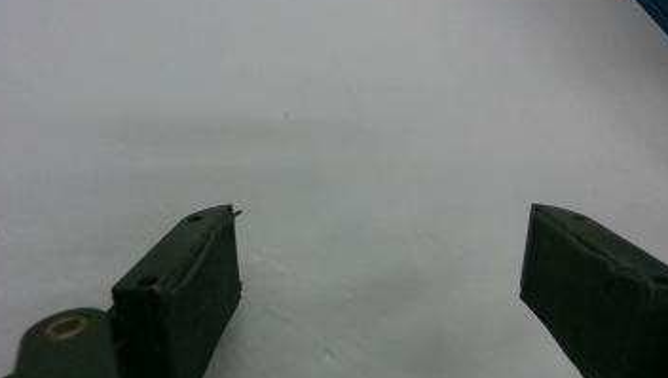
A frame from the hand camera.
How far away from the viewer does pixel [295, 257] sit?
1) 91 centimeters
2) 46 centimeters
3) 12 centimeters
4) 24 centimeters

3

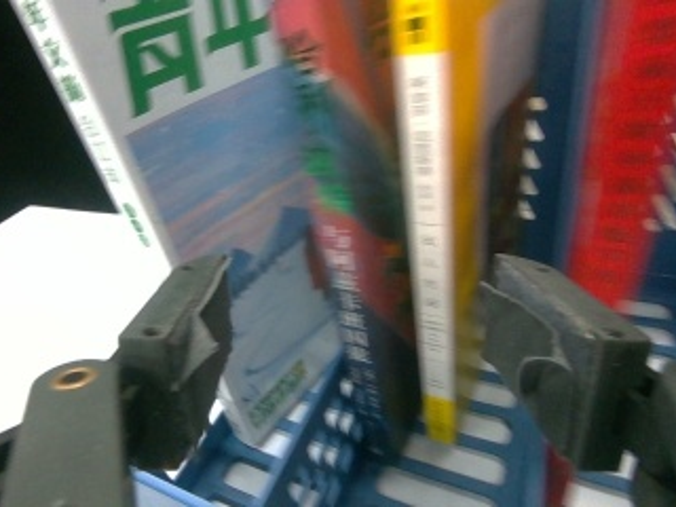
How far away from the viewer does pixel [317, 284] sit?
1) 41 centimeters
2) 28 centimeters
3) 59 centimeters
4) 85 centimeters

2

